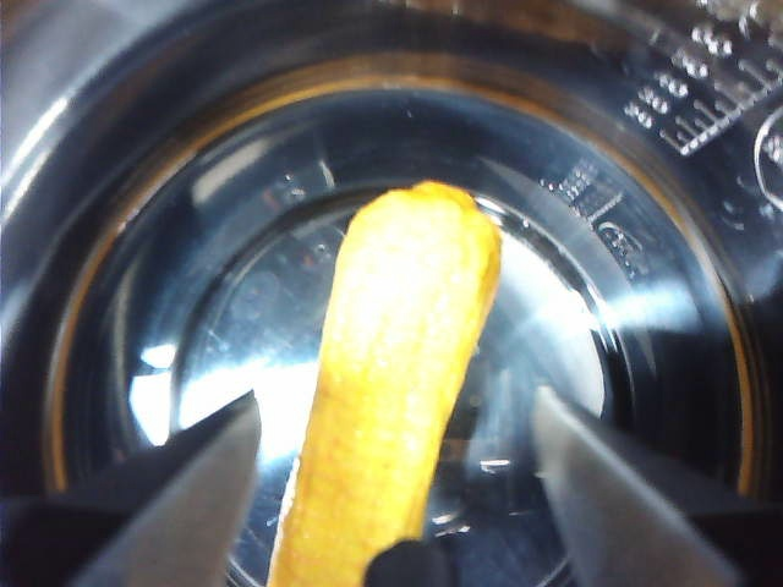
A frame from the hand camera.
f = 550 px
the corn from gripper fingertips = 1.6 centimetres
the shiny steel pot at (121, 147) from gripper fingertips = 8.8 centimetres
